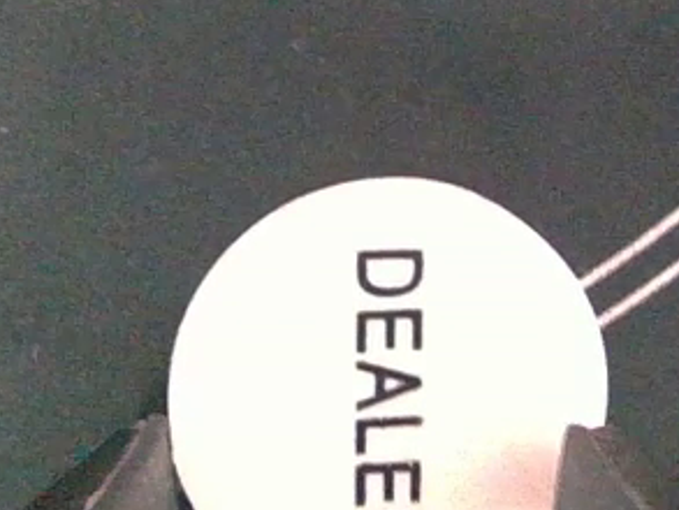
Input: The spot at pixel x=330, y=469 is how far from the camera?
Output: 9.7 centimeters, roughly.
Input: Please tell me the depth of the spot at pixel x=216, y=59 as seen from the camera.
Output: Roughly 9.2 centimeters.
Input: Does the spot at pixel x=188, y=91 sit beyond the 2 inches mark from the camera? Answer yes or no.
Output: yes
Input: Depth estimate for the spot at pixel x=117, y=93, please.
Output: The depth is 9.1 centimeters.
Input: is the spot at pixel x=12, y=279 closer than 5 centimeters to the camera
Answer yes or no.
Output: no
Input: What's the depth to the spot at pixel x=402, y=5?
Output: Looks like 9.3 centimeters.
